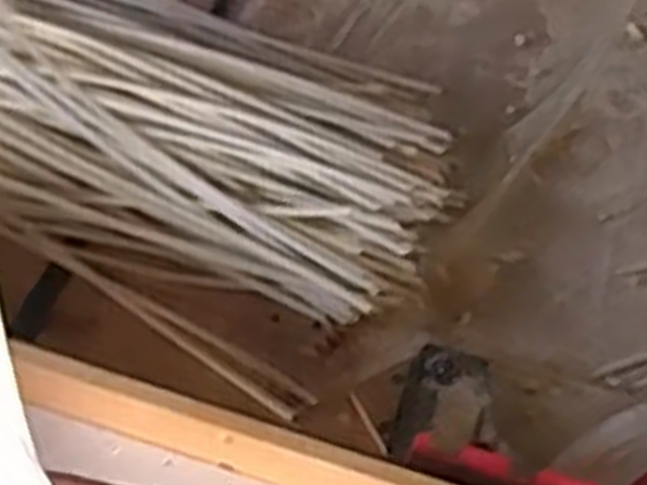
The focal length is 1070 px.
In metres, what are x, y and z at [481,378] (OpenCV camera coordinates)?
(0.113, 0.097, 0.774)

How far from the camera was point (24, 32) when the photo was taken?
0.901 m

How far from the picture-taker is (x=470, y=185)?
3.035 feet

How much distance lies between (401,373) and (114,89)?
1.075 feet

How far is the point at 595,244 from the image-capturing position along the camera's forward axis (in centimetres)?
90.0

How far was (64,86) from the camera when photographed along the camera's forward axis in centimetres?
86.8

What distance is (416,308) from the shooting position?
2.708ft

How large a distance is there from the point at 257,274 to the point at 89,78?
8.56 inches

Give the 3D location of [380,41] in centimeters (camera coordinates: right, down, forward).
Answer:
(5.4, -19.2, 101.2)

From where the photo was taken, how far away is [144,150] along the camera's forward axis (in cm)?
86.9

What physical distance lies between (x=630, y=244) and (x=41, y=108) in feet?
1.645

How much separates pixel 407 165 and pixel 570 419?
0.772 ft

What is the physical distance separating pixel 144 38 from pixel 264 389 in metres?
0.353

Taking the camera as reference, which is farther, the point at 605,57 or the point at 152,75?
the point at 605,57

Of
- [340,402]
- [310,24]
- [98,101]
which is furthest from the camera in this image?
[310,24]

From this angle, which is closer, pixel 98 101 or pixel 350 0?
pixel 98 101

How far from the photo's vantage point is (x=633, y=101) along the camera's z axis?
39.17 inches

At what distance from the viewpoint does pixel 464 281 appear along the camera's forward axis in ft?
2.856

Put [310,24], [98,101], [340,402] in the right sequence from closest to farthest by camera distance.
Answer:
1. [340,402]
2. [98,101]
3. [310,24]

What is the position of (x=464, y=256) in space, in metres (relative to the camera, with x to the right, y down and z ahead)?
(0.116, 0.012, 0.885)

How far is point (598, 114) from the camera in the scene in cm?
98.1

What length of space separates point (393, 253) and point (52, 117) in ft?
0.989

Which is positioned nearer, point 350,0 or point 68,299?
point 68,299
